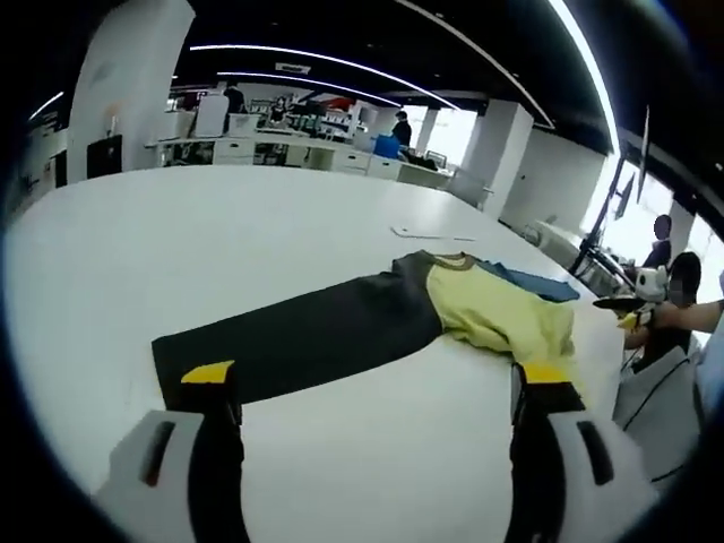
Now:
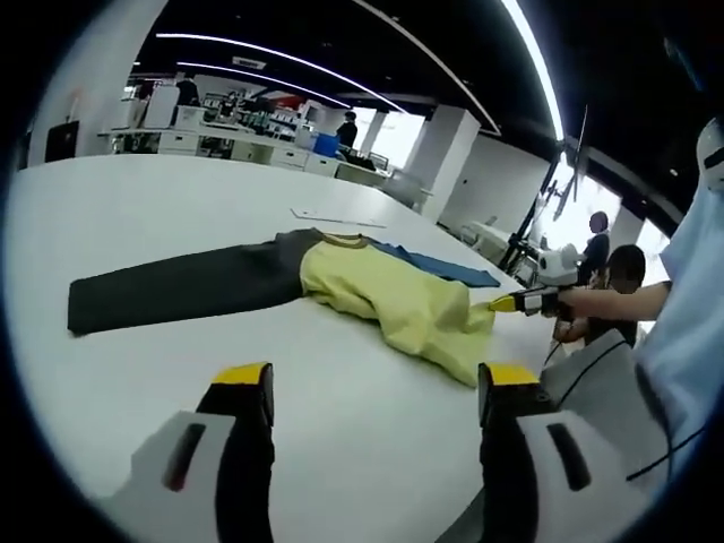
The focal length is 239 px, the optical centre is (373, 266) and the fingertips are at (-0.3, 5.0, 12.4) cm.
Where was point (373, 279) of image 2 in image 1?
[492, 307]
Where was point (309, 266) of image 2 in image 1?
[441, 300]
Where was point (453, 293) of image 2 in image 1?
[566, 319]
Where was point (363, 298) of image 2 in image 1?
[497, 331]
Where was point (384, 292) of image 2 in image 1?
[506, 321]
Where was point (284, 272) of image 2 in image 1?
[419, 308]
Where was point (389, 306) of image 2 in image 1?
[517, 336]
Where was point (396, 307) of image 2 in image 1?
[521, 336]
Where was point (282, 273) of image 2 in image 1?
[418, 310]
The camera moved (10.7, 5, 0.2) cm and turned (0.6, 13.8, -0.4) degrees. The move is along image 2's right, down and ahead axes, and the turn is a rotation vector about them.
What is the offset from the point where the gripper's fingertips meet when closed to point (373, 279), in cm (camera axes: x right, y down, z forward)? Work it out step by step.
Same point in image 1: (492, 307)
Lens distortion: too large to triangulate
Depth by eye ≈ 39.2 cm
Right of the camera ≈ 0.1 cm
Down from the camera ≈ 2.3 cm
From the fingertips = (right, down, depth) - fingertips = (0.1, 2.3, 39.2) - (-0.3, 5.0, 12.4) = (0.4, -2.7, 26.8) cm
Between the fingers? no
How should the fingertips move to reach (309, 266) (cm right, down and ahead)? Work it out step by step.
Same point in image 1: (441, 300)
Lens distortion: small
Corrected for the turn = (441, 300) rotated by (-0.6, -13.8, 0.4) degrees = (382, 302)
Shift in x = 382 - 309 = 73 px
Pixels from centre = 382 - 373 = 9 px
Depth = (focal length · move right - pixels from centre · move ahead) / shift = (239 · 10.7 - 9 · 0.2) / 73 = (2557.3 - 1.8) / 73 = 2555.5 / 73 = 35.0 cm
Right of the camera ≈ -9.6 cm
Down from the camera ≈ 0.0 cm
From the fingertips = (right, down, depth) - fingertips = (-9.6, 0.0, 35.0) - (-0.3, 5.0, 12.4) = (-9.3, -5.0, 22.6) cm
Between the fingers? no
